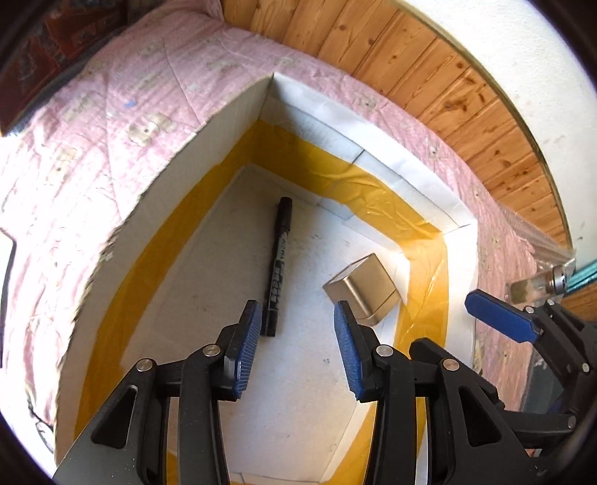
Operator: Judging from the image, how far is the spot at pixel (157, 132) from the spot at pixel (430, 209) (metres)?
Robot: 0.31 metres
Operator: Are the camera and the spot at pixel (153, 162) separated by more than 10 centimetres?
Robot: yes
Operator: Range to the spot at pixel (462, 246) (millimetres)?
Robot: 177 millimetres
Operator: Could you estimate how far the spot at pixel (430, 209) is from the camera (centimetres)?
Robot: 18 centimetres
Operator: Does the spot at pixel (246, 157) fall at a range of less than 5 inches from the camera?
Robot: no
